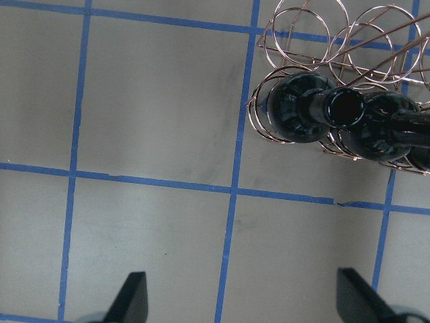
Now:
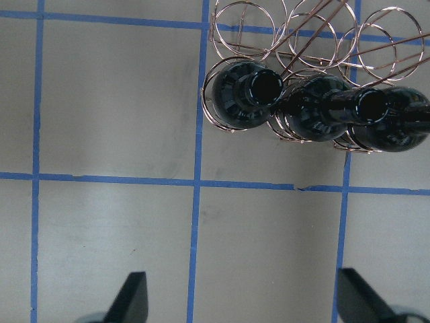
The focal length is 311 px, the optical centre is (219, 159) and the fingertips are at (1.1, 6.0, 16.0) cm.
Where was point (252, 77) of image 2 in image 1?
[332, 96]
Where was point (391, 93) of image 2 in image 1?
out of view
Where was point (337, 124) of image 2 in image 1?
[401, 146]
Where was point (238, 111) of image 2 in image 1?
[296, 124]
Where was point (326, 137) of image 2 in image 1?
[383, 157]
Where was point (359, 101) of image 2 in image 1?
out of view
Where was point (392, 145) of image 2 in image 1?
out of view
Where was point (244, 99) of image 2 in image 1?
[306, 114]
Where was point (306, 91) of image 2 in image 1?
[368, 108]
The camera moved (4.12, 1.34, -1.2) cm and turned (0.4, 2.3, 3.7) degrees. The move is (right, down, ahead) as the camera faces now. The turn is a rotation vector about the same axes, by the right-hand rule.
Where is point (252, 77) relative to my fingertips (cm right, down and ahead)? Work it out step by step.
Match in image 1: (332, 96)
Lens distortion: small
Corrected for the turn = (332, 96) rotated by (-0.4, -2.3, -3.7) degrees = (314, 92)
Parallax in x = 314 − 252 = 62 px
Pixels from centre = 314 − 219 = 95 px
Depth = (focal length × move right − pixels from centre × move ahead) / parallax = (311 × 4.12 − 95 × (-1.2)) / 62 = (1281.32 − (-114)) / 62 = 1395.32 / 62 = 22.5 cm
Right of the camera = (x − centre x) × depth / focal length = (252 − 219) × 22.5 / 311 = 2.4 cm
Down from the camera = (y − centre y) × depth / focal length = (77 − 159) × 22.5 / 311 = -5.9 cm
Offset = (right, down, depth) − fingertips = (2.4, -5.9, 22.5) − (1.1, 6.0, 16.0) = (1.3, -11.9, 6.5) cm
Between the fingers? no
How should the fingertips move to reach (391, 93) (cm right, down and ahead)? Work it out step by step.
Match in image 1: out of view, so can't triangulate
Depth by eye ≈ 32.3 cm
Right of the camera = (x − centre x) × depth / focal length = (391 − 219) × 32.3 / 311 = 17.9 cm
Down from the camera = (y − centre y) × depth / focal length = (93 − 159) × 32.3 / 311 = -6.9 cm
Offset = (right, down, depth) − fingertips = (17.9, -6.9, 32.3) − (1.1, 6.0, 16.0) = (16.8, -12.9, 16.3) cm
Between the fingers? no
